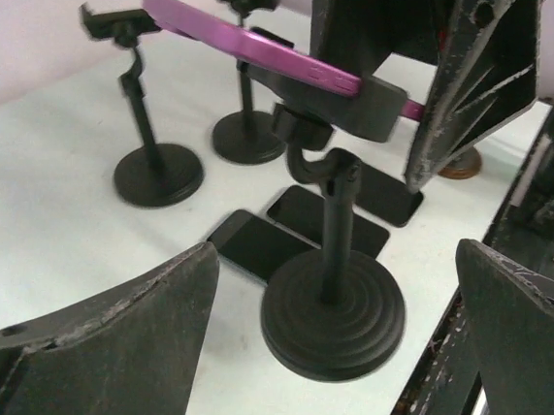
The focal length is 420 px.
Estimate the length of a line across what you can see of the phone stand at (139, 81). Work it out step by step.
Physical size ≈ 22.3 cm
Opposite edges: (126, 11), (164, 205)
Size in pixels = √((164 - 126)² + (205 - 11)²) = 198 px
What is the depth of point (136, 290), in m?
0.097
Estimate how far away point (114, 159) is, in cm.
56.8
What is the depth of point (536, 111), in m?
0.737
